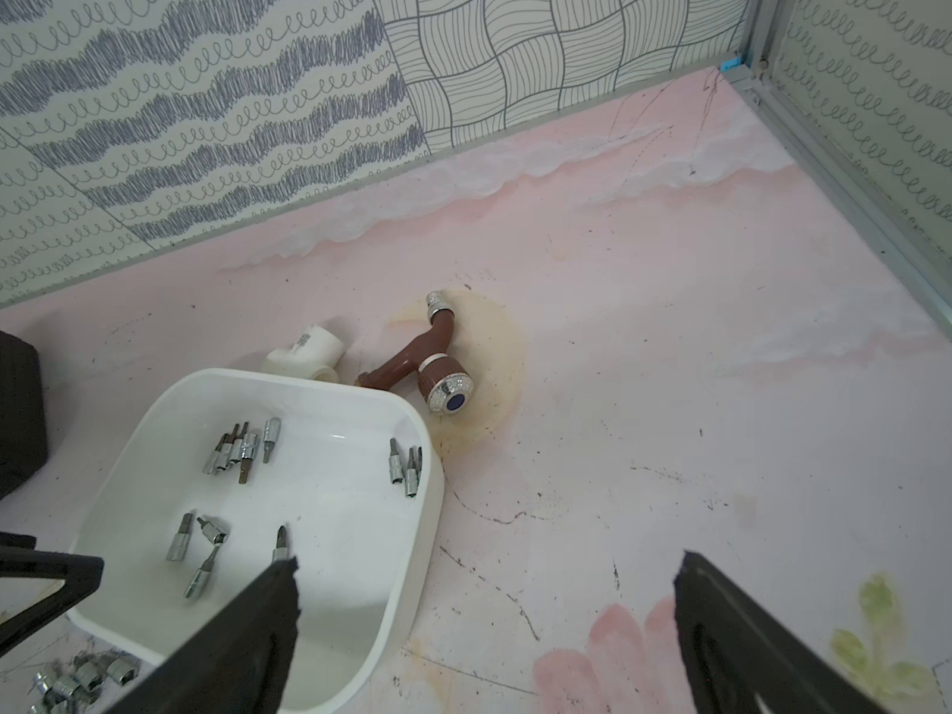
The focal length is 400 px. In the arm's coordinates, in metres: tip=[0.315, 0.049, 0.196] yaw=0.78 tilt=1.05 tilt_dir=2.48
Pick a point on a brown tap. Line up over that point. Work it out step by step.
Brown tap: at (439, 364)
Going straight down, the gripper lands at: (552, 608)
Error right in the picture ≈ -0.069 m
Error up in the picture ≈ 0.146 m
Picture right, in the arm's axes = (cos(yaw), sin(yaw)) = (cos(0.78), sin(0.78)) = (0.711, 0.703)
Picture up, in the arm's axes = (-sin(yaw), cos(yaw)) = (-0.703, 0.711)
Move = error right × picture right + error up × picture up = -0.069 × (0.711, 0.703) + 0.146 × (-0.703, 0.711) = (-0.152, 0.055) m
Target = tip + move = (0.315, 0.049) + (-0.152, 0.055) = (0.163, 0.104) m
Length of the move = √((-0.152)² + 0.055²) = 0.162 m
Lined up already (within 0.02 m)? 0.162 ≥ 0.02, so no
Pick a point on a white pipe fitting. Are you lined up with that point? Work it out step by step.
White pipe fitting: at (306, 354)
Going straight down, the gripper lands at: (552, 608)
Error right in the picture ≈ -0.189 m
Error up in the picture ≈ 0.170 m
Picture right, in the arm's axes = (cos(yaw), sin(yaw)) = (cos(0.78), sin(0.78)) = (0.711, 0.703)
Picture up, in the arm's axes = (-sin(yaw), cos(yaw)) = (-0.703, 0.711)
Move = error right × picture right + error up × picture up = -0.189 × (0.711, 0.703) + 0.170 × (-0.703, 0.711) = (-0.254, -0.012) m
Target = tip + move = (0.315, 0.049) + (-0.254, -0.012) = (0.061, 0.037) m
Length of the move = √((-0.254)² + (-0.012)²) = 0.254 m
Lined up (within 0.02 m)? 0.254 ≥ 0.02, so no
